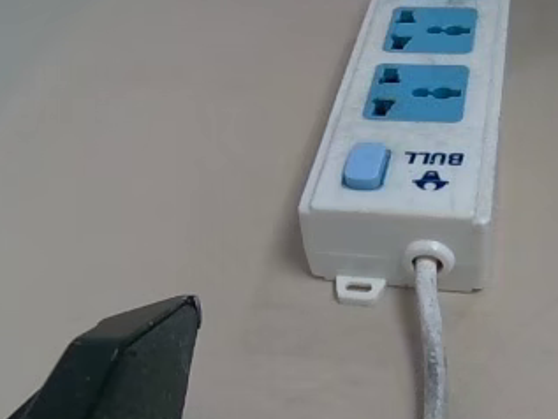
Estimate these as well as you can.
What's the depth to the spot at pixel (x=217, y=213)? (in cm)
approximately 25.1 cm
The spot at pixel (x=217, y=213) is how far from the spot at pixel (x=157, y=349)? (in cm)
approximately 16.8 cm
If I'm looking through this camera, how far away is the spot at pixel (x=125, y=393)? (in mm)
approximately 75 mm
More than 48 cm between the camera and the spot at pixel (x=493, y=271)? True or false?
false
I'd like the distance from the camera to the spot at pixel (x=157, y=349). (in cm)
approximately 8.4 cm
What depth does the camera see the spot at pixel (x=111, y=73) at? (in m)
approximately 0.326 m
